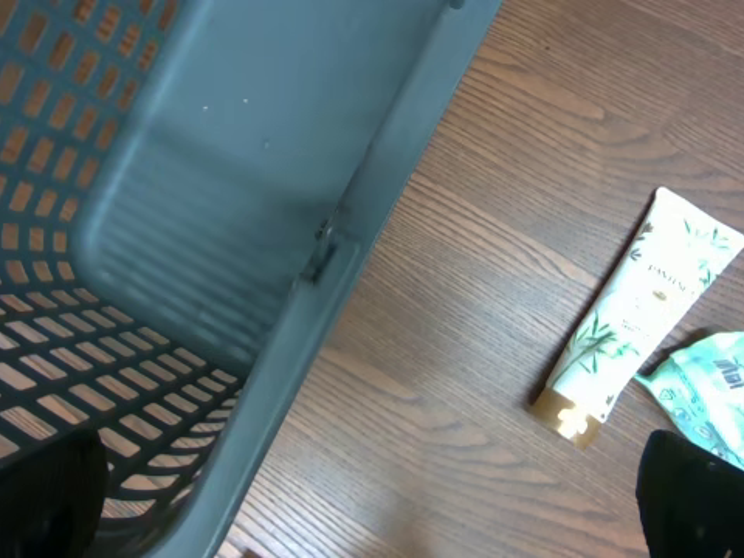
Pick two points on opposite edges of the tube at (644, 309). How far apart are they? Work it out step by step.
Real size ≈ 21.3 cm
Edges: (566, 437), (704, 212)
Size in the image = √((704 - 566)² + (437 - 212)²) = 264 px
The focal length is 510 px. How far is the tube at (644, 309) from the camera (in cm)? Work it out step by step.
Depth = focal length × real size / size in the image = 510 × 21.3 / 264 = 41.1 cm
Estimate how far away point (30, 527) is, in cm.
7.1
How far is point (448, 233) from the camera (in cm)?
43.1
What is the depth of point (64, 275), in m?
0.442
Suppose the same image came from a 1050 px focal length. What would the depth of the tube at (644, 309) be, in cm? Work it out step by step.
Depth = focal length × real size / size in the image = 1050 × 21.3 / 264 = 84.7 cm
